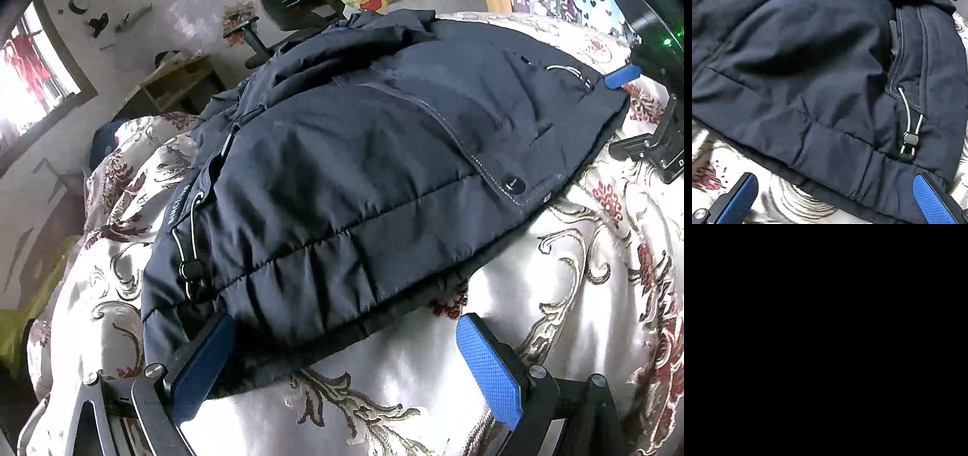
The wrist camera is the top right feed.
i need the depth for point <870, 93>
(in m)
0.137m
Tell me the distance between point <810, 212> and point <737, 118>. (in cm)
8.2cm
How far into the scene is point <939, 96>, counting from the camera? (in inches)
5.7in
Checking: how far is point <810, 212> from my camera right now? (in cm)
11.3cm
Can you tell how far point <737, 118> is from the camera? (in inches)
4.7in
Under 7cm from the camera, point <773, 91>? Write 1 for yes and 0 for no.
0
